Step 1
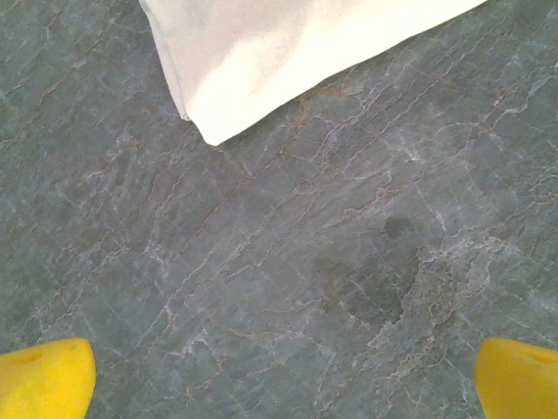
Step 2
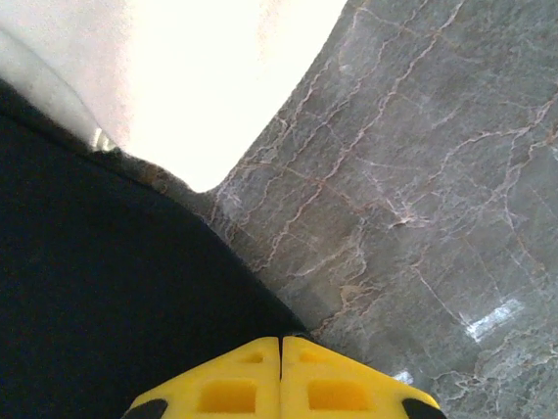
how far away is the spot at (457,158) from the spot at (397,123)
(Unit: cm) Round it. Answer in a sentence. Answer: My estimate is 2 centimeters.
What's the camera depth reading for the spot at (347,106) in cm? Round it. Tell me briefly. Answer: Roughly 11 centimeters from the viewpoint.
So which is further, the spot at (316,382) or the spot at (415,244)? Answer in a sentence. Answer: The spot at (415,244) is deeper.
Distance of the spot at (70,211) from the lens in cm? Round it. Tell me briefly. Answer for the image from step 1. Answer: 30 centimeters from the camera.
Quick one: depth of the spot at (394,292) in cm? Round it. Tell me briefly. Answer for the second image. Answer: Estimated at 12 centimeters.
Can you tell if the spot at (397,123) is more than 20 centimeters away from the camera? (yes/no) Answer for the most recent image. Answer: No
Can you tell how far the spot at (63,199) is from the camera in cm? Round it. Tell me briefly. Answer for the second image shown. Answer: Estimated at 11 centimeters.
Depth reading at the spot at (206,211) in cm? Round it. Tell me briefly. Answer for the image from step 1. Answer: 27 centimeters.
